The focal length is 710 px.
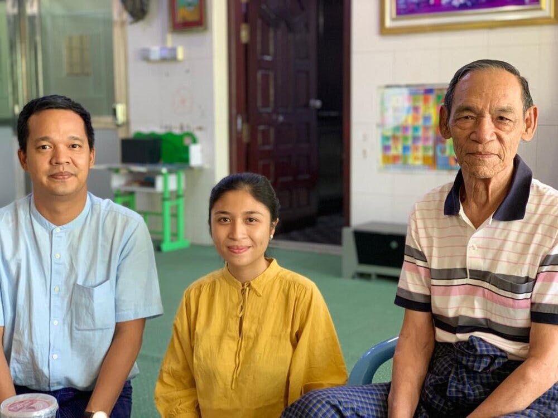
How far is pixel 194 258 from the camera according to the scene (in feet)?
16.7

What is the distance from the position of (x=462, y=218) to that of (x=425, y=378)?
0.36m

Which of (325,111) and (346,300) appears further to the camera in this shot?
(325,111)

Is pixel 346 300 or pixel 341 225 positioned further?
pixel 341 225

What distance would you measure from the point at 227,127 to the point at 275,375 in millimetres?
4083

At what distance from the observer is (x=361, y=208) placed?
16.1 ft

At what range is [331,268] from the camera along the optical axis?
473 cm

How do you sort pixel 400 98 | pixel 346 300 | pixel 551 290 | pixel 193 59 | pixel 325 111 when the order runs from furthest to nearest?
pixel 325 111 > pixel 193 59 > pixel 400 98 > pixel 346 300 > pixel 551 290

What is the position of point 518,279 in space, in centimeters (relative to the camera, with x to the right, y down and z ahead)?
(47, 14, 140)

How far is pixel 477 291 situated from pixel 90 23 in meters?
5.08

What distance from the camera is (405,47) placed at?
15.2 feet

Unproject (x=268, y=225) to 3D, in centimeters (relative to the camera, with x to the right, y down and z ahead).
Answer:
(-2, 4, 171)

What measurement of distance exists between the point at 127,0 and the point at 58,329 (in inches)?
176

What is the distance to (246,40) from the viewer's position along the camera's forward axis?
18.2 ft

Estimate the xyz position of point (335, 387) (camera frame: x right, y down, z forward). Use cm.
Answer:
(12, 38, 151)

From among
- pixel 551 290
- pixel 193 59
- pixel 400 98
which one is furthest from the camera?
pixel 193 59

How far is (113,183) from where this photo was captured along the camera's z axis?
18.3 feet

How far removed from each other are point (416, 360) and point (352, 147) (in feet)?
11.3

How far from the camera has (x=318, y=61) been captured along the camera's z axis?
759 centimetres

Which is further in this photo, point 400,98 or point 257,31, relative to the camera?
point 257,31

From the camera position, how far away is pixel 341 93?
24.9 feet

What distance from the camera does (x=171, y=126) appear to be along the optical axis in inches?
224

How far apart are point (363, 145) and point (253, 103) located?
1190mm
